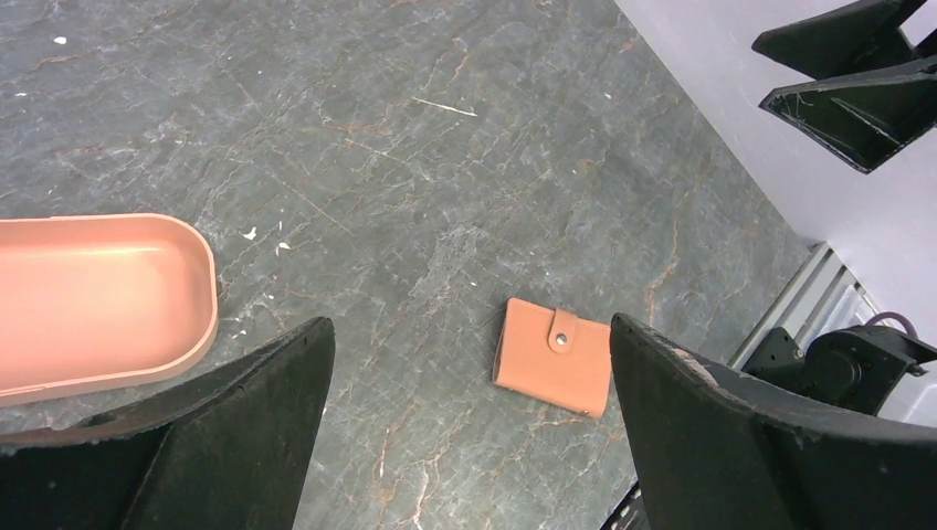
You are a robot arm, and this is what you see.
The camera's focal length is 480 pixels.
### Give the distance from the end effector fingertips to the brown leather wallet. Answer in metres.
0.27 meters from the fingertips.

